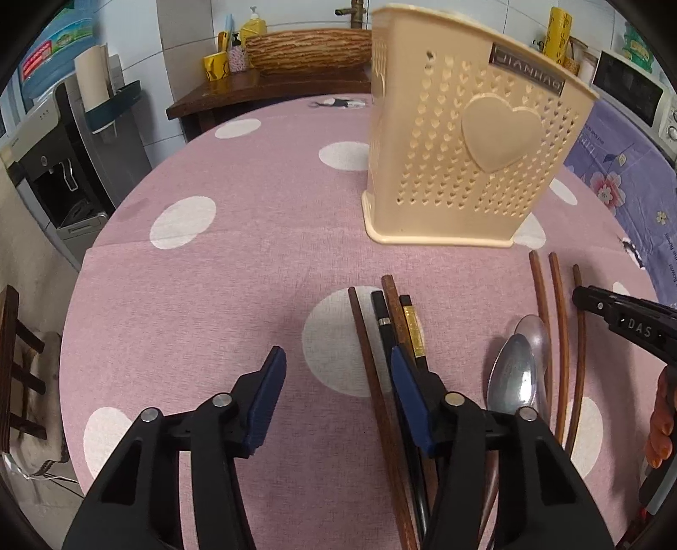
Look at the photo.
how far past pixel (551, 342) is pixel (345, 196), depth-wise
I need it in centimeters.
7.4 centimeters
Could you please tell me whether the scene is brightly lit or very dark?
Brightly lit
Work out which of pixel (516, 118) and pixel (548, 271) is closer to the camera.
Pixel (516, 118)
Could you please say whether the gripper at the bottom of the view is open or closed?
It is open
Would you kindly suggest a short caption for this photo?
Robot gripper over chopsticks and spoons
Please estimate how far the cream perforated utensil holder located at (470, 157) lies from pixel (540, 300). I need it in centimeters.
12.3 centimeters
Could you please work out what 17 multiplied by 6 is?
102
